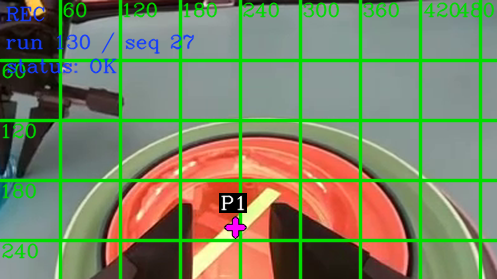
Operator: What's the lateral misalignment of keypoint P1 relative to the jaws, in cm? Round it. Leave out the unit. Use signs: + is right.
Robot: 2
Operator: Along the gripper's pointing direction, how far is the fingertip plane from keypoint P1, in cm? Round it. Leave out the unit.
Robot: 16
